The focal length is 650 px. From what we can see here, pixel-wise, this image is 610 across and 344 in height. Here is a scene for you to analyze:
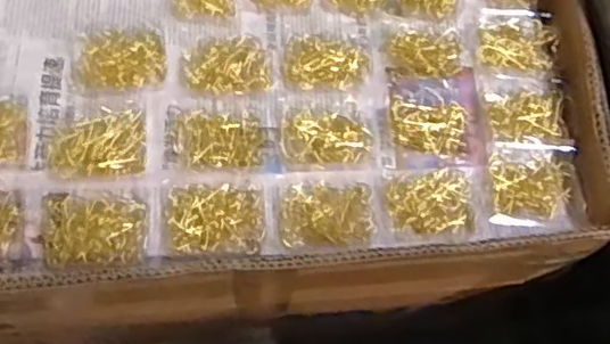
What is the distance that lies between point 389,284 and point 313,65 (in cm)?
22.1

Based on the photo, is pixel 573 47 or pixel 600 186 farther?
pixel 573 47

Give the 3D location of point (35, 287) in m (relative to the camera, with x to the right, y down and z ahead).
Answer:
(-0.172, 0.074, 0.415)

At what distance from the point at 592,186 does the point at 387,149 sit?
0.523ft

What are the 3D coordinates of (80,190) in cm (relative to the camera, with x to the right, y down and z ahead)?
(-16.5, 1.4, 47.7)

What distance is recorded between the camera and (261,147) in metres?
0.50

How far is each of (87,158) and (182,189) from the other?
0.246 ft

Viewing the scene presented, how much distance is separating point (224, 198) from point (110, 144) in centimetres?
9.5

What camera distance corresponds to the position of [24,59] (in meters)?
0.51

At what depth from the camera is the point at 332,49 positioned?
545 millimetres

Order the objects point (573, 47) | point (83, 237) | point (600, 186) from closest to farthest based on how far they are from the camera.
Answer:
point (83, 237) < point (600, 186) < point (573, 47)

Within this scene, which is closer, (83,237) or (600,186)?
(83,237)

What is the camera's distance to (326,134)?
51.0 cm

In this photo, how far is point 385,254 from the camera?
1.460ft

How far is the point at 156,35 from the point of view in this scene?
1.731 feet

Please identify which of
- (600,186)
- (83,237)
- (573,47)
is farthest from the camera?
(573,47)

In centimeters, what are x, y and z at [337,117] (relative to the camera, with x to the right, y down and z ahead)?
(2.6, -4.3, 51.7)

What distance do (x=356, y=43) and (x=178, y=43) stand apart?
149mm

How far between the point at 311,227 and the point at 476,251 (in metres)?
0.12

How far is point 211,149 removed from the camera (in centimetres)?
49.2

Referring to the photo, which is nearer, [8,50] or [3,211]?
[3,211]

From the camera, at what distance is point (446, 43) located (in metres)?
0.56

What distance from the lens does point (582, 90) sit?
1.723ft
